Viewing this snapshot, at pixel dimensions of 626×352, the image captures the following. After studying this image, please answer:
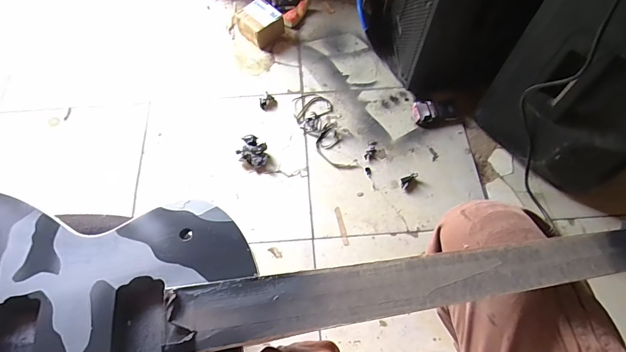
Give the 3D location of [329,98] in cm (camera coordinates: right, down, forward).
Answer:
(4.2, -20.0, 95.8)

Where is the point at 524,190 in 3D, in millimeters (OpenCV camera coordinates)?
(478, 33, 835)

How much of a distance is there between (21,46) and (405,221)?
45.62 inches

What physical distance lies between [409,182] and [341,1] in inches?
24.37

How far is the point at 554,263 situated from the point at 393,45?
30.27 inches

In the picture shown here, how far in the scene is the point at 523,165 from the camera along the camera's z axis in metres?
0.829

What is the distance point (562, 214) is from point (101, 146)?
3.581 ft

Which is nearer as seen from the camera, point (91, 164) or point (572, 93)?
point (572, 93)

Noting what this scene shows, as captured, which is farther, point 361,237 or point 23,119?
point 23,119

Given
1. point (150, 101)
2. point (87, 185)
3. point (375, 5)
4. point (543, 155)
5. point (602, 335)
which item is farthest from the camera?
point (375, 5)

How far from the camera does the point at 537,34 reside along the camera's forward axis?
26.03 inches

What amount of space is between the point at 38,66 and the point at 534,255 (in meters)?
1.237

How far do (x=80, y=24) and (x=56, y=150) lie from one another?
0.443 meters

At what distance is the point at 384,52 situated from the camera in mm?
1026

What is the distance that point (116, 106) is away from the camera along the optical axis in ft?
3.149

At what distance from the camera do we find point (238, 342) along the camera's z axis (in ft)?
1.006

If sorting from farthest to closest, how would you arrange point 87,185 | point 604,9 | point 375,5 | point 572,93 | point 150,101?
point 375,5 > point 150,101 > point 87,185 > point 572,93 > point 604,9

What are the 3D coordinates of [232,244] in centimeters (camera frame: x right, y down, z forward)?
(-7.6, 6.5, 34.9)

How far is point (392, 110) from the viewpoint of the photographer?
94.4cm

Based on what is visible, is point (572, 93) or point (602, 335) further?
point (572, 93)

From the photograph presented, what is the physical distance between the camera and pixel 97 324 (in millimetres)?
309

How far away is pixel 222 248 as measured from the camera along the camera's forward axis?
0.346 metres

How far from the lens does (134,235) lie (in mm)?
351
